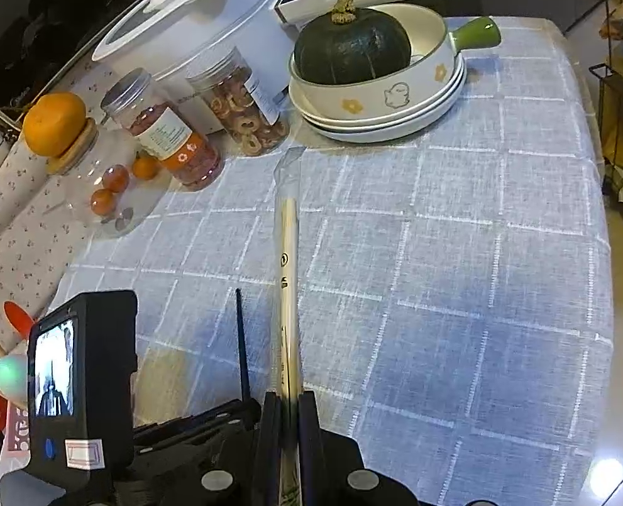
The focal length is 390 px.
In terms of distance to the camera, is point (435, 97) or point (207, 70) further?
point (207, 70)

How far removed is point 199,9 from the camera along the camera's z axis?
32.1 centimetres

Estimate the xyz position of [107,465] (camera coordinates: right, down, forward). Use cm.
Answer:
(-8.0, 8.0, 11.8)

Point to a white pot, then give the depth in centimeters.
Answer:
(196, 21), 32.9 centimeters

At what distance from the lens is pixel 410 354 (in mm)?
243

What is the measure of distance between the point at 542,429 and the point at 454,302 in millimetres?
104

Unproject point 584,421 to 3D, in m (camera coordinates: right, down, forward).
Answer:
(0.168, 0.093, 0.174)

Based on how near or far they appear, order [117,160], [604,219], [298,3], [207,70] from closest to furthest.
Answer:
[604,219]
[207,70]
[298,3]
[117,160]

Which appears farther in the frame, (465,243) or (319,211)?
(319,211)

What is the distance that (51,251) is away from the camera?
0.633 m

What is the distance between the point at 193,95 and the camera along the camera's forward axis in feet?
1.243

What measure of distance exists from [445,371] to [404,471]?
68 mm

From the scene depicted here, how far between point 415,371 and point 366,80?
0.225 metres

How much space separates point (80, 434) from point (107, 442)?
12mm

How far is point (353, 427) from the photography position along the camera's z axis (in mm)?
232

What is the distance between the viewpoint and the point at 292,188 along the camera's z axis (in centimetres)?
36.3

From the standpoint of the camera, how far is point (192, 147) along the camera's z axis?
38.4 cm

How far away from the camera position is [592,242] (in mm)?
223

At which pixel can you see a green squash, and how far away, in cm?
[352,48], 27.9 cm
